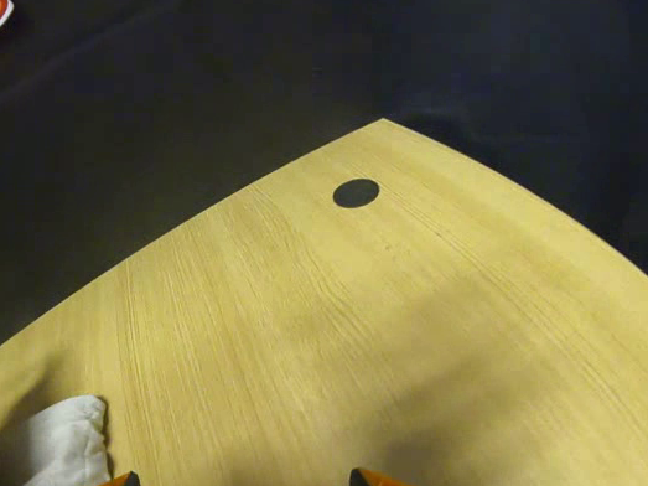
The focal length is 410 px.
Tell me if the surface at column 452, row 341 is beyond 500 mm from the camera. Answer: No.
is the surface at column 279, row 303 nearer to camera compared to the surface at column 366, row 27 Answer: Yes.
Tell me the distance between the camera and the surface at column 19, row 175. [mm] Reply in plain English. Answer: Depth: 368 mm.
